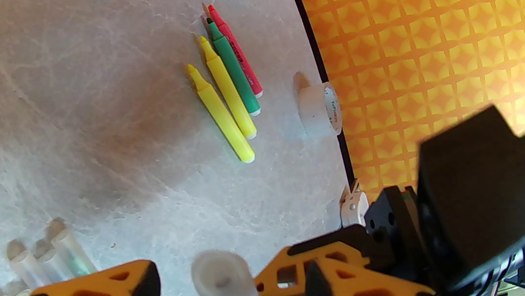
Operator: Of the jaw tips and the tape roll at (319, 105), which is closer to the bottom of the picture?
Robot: the jaw tips
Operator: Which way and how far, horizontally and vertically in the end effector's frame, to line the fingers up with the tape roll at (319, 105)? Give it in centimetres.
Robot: right 16.8 centimetres, down 14.3 centimetres
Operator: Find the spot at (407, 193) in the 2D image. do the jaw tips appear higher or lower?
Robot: lower
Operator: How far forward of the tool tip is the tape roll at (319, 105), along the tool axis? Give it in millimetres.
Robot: about 378 millimetres
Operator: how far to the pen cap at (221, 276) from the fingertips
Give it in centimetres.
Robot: about 1.1 centimetres
